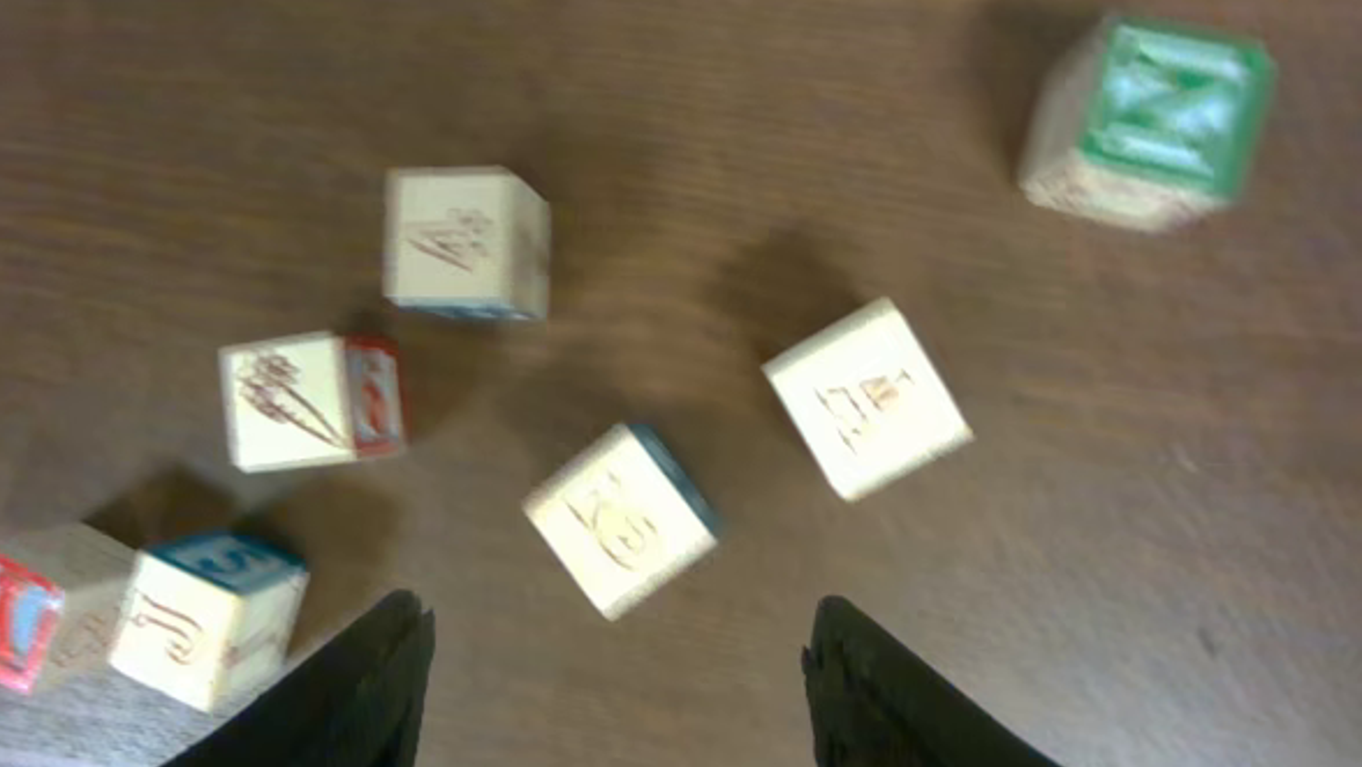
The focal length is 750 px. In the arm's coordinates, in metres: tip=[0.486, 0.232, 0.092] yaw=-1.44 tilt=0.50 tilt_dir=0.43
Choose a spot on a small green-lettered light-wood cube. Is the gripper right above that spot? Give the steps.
Small green-lettered light-wood cube: at (1154, 103)
Going straight down, the gripper lands at: (665, 534)
Error right in the picture ≈ 0.098 m
Error up in the picture ≈ 0.088 m
Picture right, in the arm's axes = (cos(yaw), sin(yaw)) = (cos(-1.44), sin(-1.44)) = (0.130, -0.991)
Picture up, in the arm's axes = (-sin(yaw), cos(yaw)) = (0.991, 0.130)
Move = error right × picture right + error up × picture up = 0.098 × (0.130, -0.991) + 0.088 × (0.991, 0.130) = (0.100, -0.086) m
Target = tip + move = (0.486, 0.232) + (0.100, -0.086) = (0.586, 0.146) m
Distance to move = √(0.100² + (-0.086)²) = 0.132 m
Lined up (within 0.02 m)? 0.132 ≥ 0.02, so no
